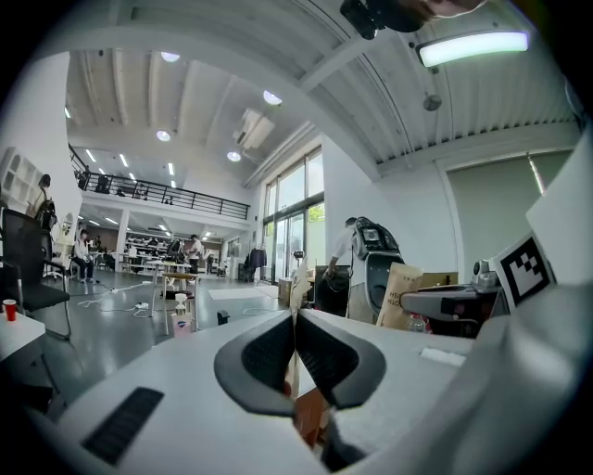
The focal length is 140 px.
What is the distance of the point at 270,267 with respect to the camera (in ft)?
16.84

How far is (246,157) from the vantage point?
5423mm

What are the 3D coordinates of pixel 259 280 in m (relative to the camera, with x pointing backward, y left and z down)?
(-5.313, 1.393, 1.631)

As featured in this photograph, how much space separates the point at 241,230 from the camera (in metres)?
6.15

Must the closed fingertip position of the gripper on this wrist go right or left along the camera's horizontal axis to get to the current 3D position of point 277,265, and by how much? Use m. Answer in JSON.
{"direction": "left", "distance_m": 0.630}

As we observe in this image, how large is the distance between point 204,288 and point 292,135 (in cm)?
515.9

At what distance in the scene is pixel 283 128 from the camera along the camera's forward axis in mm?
4048

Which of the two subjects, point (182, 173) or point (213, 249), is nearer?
point (182, 173)

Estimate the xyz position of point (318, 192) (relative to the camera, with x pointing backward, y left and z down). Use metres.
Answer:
(-3.720, -0.628, -1.283)

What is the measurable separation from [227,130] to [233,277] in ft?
19.64

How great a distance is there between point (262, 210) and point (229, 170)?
2.65m

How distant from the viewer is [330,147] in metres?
3.08

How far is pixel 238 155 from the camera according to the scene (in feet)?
15.34

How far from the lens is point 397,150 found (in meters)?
1.73

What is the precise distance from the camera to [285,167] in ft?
15.95

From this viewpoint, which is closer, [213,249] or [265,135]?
[265,135]

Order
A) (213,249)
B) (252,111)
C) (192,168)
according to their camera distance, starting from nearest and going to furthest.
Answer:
(252,111) → (192,168) → (213,249)

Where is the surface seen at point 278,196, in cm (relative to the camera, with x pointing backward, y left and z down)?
(-524.3, 65.0, -165.3)

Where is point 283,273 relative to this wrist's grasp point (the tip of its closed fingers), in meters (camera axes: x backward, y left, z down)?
(-4.379, 0.409, 1.056)

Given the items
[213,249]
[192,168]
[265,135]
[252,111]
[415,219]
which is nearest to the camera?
[415,219]

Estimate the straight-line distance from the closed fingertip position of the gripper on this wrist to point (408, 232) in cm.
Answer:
241.4

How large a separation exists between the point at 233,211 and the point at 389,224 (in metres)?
5.89

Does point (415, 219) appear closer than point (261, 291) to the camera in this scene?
Yes

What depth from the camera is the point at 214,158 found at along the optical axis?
17.670 feet

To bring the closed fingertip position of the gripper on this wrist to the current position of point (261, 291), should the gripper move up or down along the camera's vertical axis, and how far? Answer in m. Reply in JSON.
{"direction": "down", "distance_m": 1.395}

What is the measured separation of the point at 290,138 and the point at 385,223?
3.75 metres

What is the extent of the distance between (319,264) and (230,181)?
18.025 feet
